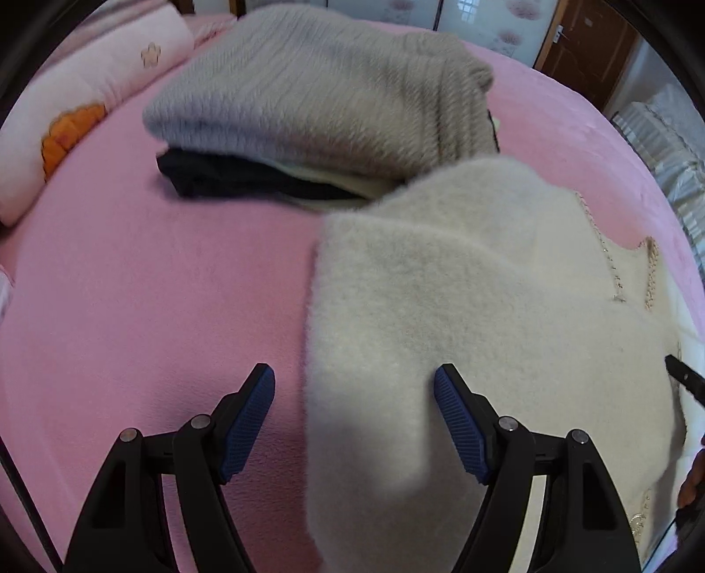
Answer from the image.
Any idea how far the spot at pixel [332, 512] is from the spot at pixel [443, 224]? I need it in inches.
Answer:
Somewhere around 5.5 inches.
Length of the straight line joining the spot at pixel [302, 503] and the pink bedspread at [131, 287]? I need it in inches.
Answer:
Somewhere around 6.3 inches.
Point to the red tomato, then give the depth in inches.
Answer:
I can't tell, because I don't see any red tomato.
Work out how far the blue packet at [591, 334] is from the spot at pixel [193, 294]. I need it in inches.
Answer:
I can't find the blue packet in this picture.
depth from camera for the cream fuzzy cardigan at [463, 318]
I need it in inches.
Answer:
It's roughly 4.4 inches from the lens.
